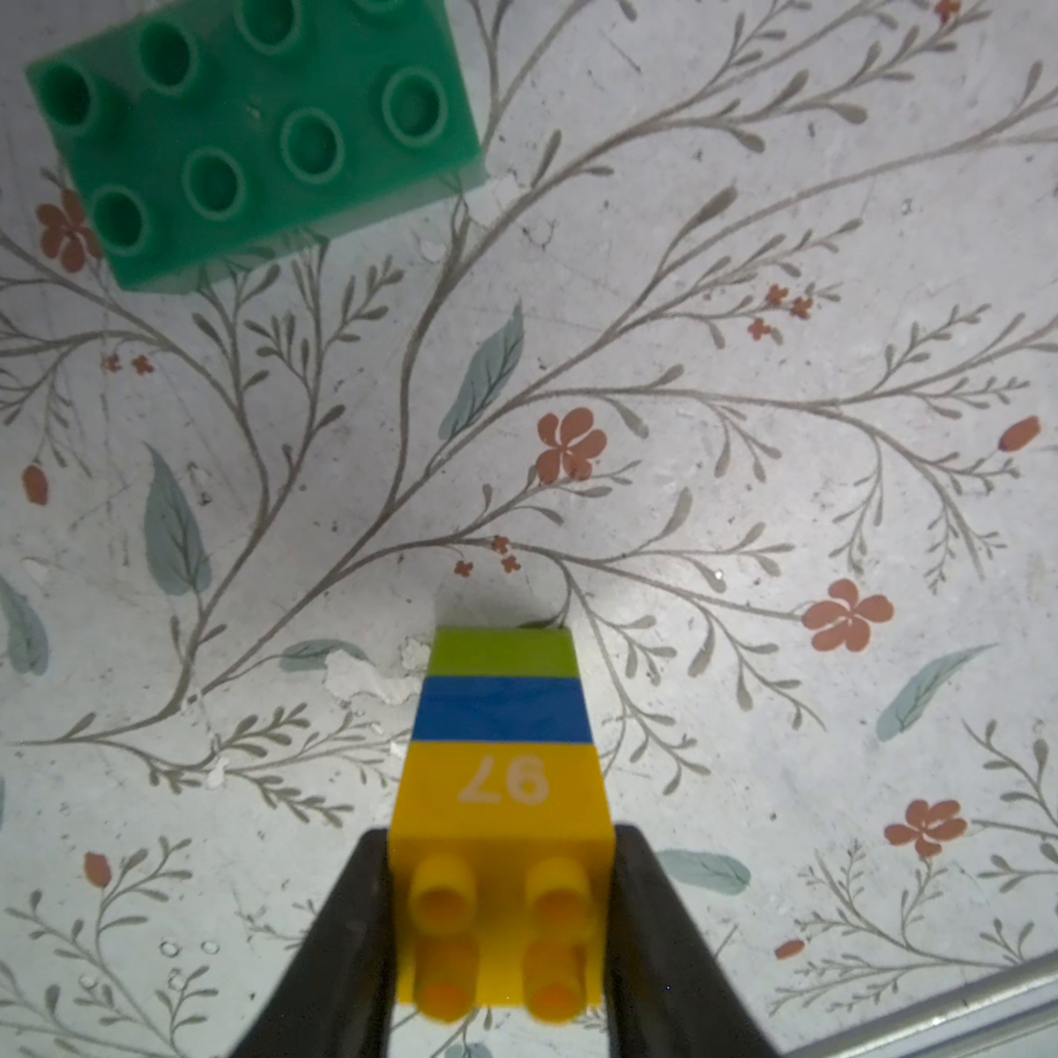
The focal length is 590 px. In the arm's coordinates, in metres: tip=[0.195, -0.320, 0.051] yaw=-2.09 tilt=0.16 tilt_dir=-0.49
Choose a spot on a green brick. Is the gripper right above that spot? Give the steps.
Green brick: at (248, 122)
Going straight down, the gripper lands at: (516, 859)
Gap right in the image ≈ -0.037 m
Gap up in the image ≈ 0.103 m
Image right, in the arm's axes = (cos(yaw), sin(yaw)) = (cos(-2.09), sin(-2.09)) = (-0.496, -0.868)
Image up, in the arm's axes = (-sin(yaw), cos(yaw)) = (0.868, -0.496)
Move = gap right * image right + gap up * image up = -0.037 * (-0.496, -0.868) + 0.103 * (0.868, -0.496) = (0.108, -0.019) m
Goal = tip + move = (0.195, -0.320) + (0.108, -0.019) = (0.303, -0.339) m
Distance to move = sqrt(0.108^2 + (-0.019)^2) = 0.110 m
Lined up (within 0.02 m)? 0.110 >= 0.02, so no
